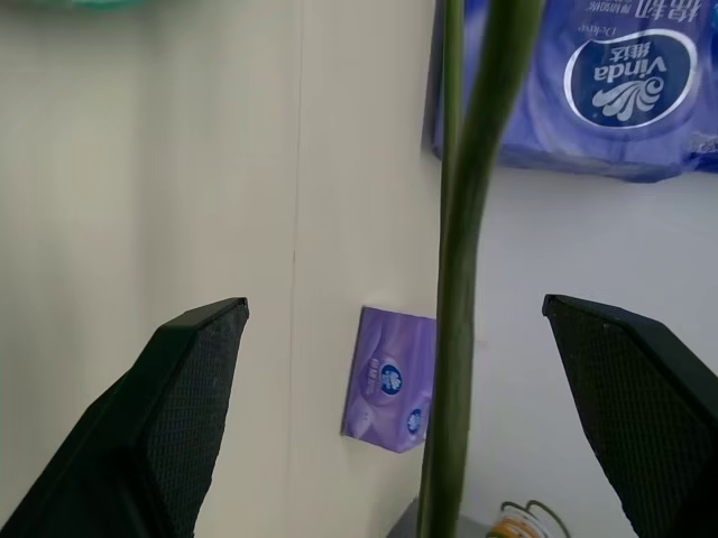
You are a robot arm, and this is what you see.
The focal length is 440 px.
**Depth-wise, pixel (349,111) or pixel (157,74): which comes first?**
That would be pixel (157,74).

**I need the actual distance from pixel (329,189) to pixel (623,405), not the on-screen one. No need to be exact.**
Approximately 0.28 metres.

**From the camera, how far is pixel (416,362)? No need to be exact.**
I'd estimate 0.40 metres.

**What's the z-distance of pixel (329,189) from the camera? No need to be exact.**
Around 0.34 metres.

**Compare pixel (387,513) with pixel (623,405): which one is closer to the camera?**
Pixel (623,405) is nearer the lens.

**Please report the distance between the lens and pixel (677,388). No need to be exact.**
Roughly 0.06 metres from the viewpoint.

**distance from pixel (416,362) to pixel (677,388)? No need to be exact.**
It's about 0.34 metres.

